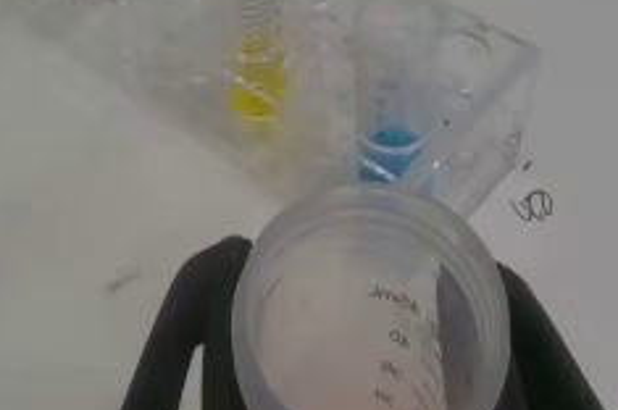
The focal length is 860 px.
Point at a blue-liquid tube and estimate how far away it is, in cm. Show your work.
Position in the image: (398, 9)
Endpoints: (358, 79), (431, 85)
Apparent size = √((431 − 358)² + (85 − 79)²) = 73 px
True size ≈ 2.5 cm
Depth = focal length × true size ÷ apparent size = 860 × 2.5 ÷ 73 = 29.5 cm
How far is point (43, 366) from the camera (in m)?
0.369
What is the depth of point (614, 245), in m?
0.369
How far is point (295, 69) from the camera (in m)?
0.367
